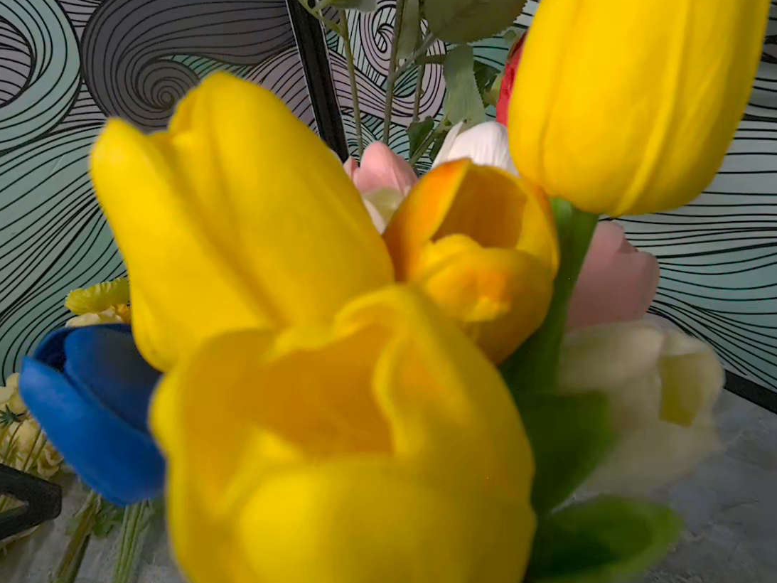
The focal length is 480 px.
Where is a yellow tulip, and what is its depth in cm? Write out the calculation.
Pixel: (641, 50)
Edges: (539, 5), (753, 76)
Size in the image = √((753 − 539)² + (76 − 5)²) = 225 px
Physical size ≈ 2.9 cm
Depth = focal length × physical size / size in the image = 480 × 2.9 / 225 = 6.2 cm
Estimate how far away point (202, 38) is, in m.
0.61
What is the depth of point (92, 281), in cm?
59.6
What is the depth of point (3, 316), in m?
0.54
